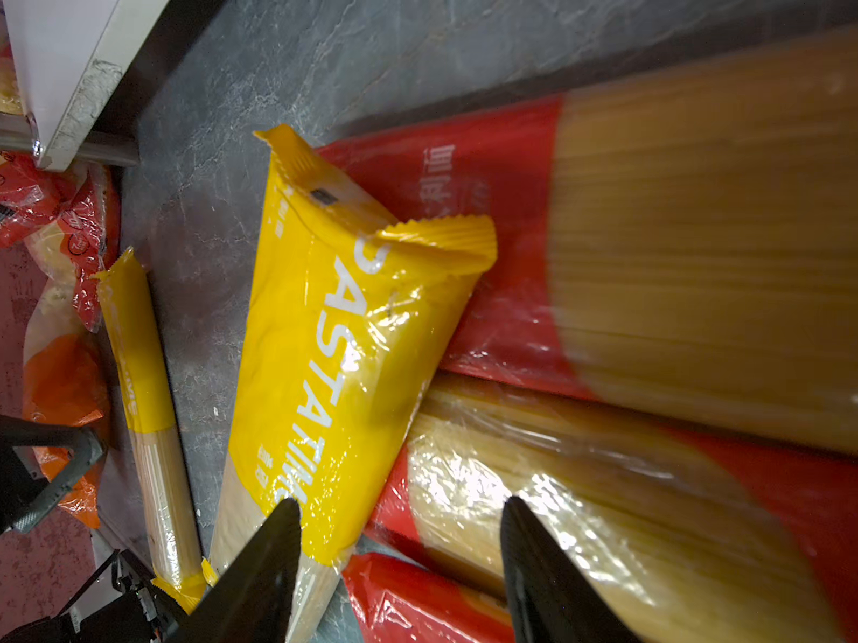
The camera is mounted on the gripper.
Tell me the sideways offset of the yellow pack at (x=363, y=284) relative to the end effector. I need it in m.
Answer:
I'd say 0.007 metres to the left.
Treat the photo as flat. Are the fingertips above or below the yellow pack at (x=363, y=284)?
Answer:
In the photo, the fingertips are below the yellow pack at (x=363, y=284).
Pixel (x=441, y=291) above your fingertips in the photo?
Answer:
Yes.
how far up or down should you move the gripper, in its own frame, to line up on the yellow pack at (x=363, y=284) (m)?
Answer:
Just 0.049 metres up.
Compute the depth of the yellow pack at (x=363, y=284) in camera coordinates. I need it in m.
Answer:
It's about 0.100 metres away.
